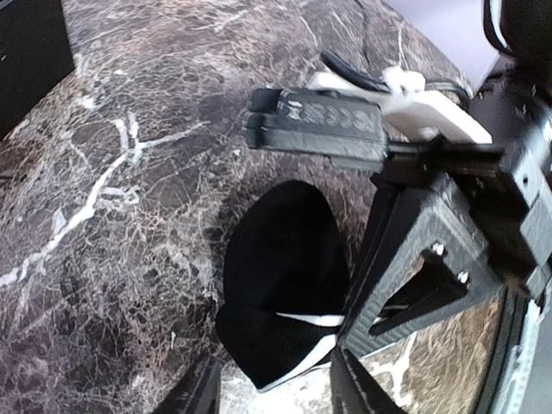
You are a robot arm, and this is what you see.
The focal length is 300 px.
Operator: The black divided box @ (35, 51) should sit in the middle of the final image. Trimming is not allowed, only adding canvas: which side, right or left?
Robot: left
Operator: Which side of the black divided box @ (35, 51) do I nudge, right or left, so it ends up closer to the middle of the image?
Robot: left
